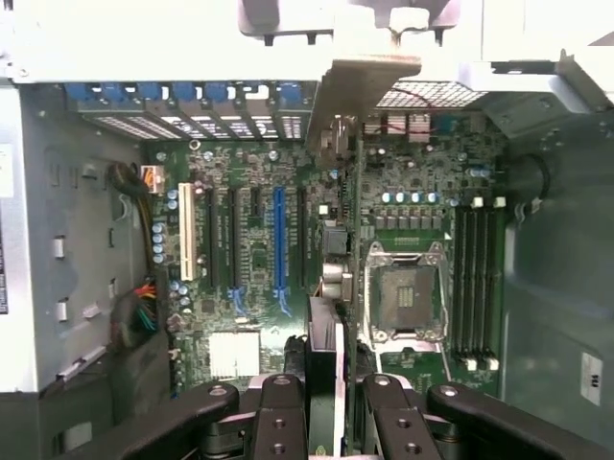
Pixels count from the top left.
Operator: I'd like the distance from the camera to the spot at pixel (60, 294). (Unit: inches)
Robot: 8.8 inches
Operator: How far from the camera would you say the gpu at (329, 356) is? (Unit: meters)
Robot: 0.116 meters
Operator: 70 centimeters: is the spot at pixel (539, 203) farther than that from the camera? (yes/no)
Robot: no
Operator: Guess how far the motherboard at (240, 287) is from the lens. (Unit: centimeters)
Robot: 34.4 centimeters
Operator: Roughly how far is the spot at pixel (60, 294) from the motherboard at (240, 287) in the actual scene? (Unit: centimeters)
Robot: 14.8 centimeters
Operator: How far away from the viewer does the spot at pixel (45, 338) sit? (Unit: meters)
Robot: 0.210 meters
